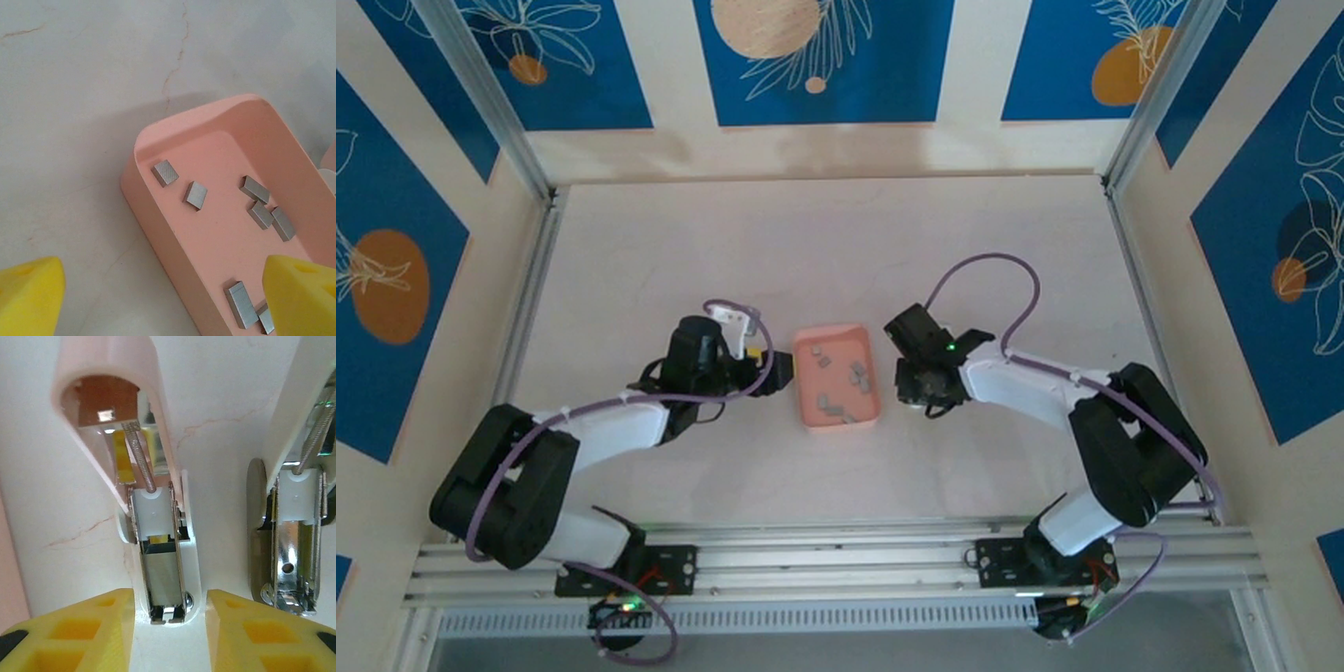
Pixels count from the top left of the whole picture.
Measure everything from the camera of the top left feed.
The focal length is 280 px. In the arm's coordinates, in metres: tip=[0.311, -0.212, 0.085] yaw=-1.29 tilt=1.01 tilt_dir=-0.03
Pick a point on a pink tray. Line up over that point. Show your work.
Pink tray: at (145, 199)
Spot straight below the gripper: (106, 286)
Gap right in the image ≈ 0.008 m
Gap up in the image ≈ 0.040 m
Image right, in the arm's axes = (cos(yaw), sin(yaw)) = (cos(-1.29), sin(-1.29)) = (0.277, -0.961)
Image up, in the arm's axes = (-sin(yaw), cos(yaw)) = (0.961, 0.277)
Move = gap right · image right + gap up · image up = 0.008 · (0.277, -0.961) + 0.040 · (0.961, 0.277) = (0.041, 0.003) m
Target = tip + move = (0.311, -0.212) + (0.041, 0.003) = (0.352, -0.209) m
Length of the move = √(0.041² + 0.003²) = 0.041 m
Lined up already (within 0.02 m)? 0.041 ≥ 0.02, so no
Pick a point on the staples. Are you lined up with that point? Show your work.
Staples: at (260, 213)
Spot straight below the gripper: (106, 286)
Gap right in the image ≈ 0.116 m
Gap up in the image ≈ 0.054 m
Image right, in the arm's axes = (cos(yaw), sin(yaw)) = (cos(-1.29), sin(-1.29)) = (0.277, -0.961)
Image up, in the arm's axes = (-sin(yaw), cos(yaw)) = (0.961, 0.277)
Move = gap right · image right + gap up · image up = 0.116 · (0.277, -0.961) + 0.054 · (0.961, 0.277) = (0.084, -0.097) m
Target = tip + move = (0.311, -0.212) + (0.084, -0.097) = (0.395, -0.309) m
Length of the move = √(0.084² + (-0.097)²) = 0.128 m
Lined up (within 0.02 m)? 0.128 ≥ 0.02, so no
